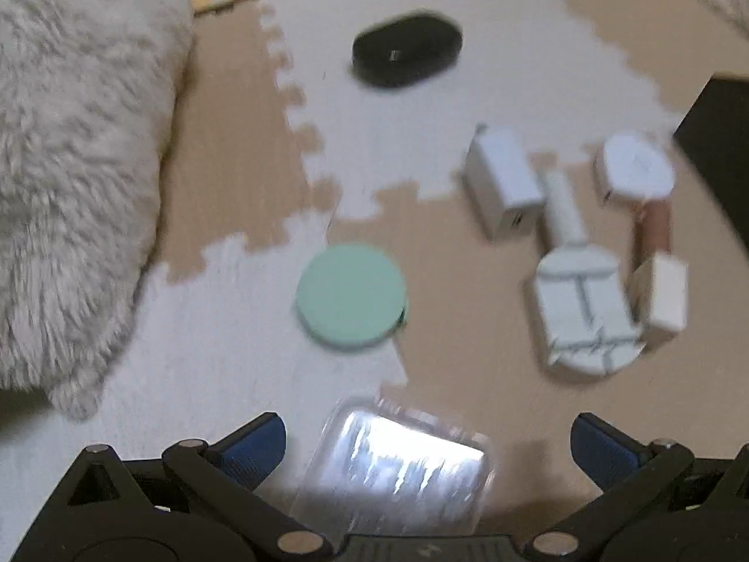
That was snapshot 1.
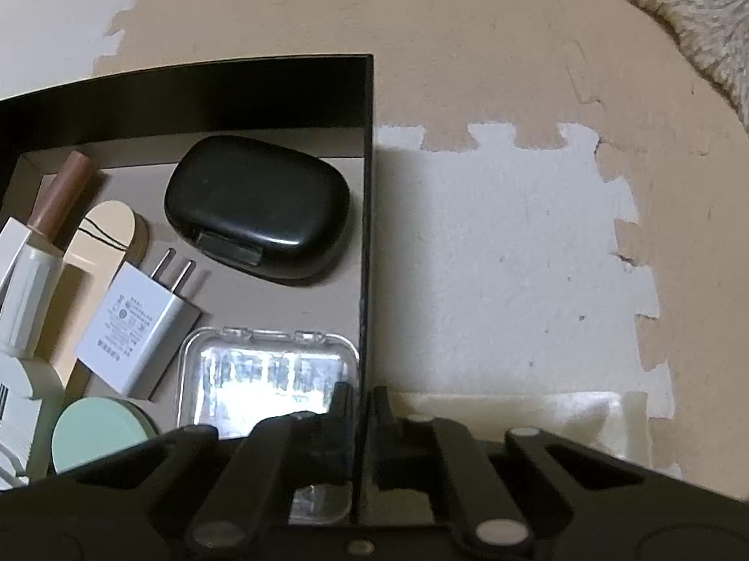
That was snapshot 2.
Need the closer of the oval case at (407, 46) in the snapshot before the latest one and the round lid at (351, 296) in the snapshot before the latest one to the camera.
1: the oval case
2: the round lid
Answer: 2
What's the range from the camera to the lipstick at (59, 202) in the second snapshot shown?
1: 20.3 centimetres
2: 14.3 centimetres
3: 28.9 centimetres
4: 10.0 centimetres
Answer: 1
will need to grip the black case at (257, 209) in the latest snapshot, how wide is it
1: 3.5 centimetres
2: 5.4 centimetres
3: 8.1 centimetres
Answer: 2
